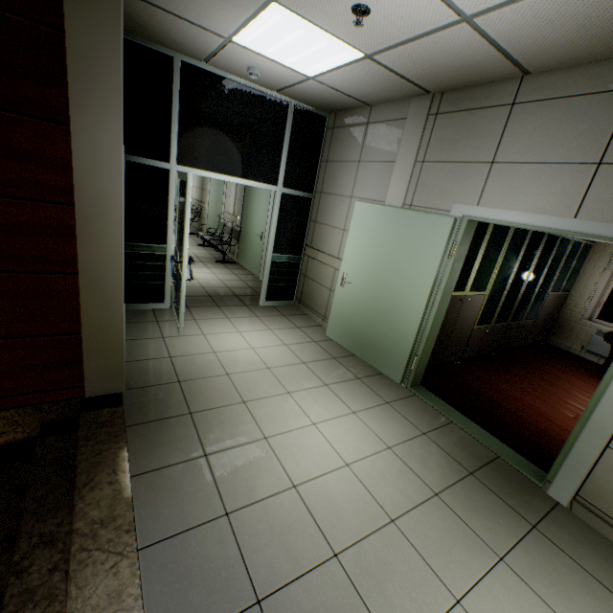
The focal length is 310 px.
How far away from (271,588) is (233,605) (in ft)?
0.67

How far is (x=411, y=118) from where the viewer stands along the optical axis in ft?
11.9

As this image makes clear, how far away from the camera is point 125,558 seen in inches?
63.8

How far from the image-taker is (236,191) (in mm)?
8383

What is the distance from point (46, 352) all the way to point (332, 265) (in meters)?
3.65

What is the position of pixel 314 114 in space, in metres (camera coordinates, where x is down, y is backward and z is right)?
(-3.02, -4.82, 0.13)

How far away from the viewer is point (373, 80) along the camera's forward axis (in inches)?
133

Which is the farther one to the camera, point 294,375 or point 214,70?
point 214,70

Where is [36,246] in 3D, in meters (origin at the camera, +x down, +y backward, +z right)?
(-0.42, -2.13, -1.88)

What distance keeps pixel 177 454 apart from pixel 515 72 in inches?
164

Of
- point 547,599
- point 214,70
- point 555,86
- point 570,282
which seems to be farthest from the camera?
point 570,282

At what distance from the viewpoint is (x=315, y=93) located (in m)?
4.11

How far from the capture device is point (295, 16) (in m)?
2.46

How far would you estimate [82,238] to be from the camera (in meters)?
2.23

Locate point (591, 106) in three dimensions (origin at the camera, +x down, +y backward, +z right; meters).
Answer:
(-1.52, -2.33, 2.16)

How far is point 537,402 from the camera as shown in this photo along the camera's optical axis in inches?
161

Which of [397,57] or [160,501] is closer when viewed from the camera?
[160,501]

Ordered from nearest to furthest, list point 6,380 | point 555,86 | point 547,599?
1. point 547,599
2. point 6,380
3. point 555,86

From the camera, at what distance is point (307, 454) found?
8.26ft

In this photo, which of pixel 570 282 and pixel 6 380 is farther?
pixel 570 282

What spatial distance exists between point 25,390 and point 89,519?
4.27 ft

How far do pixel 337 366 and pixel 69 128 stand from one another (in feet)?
11.2

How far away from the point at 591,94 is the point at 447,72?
1.15 metres
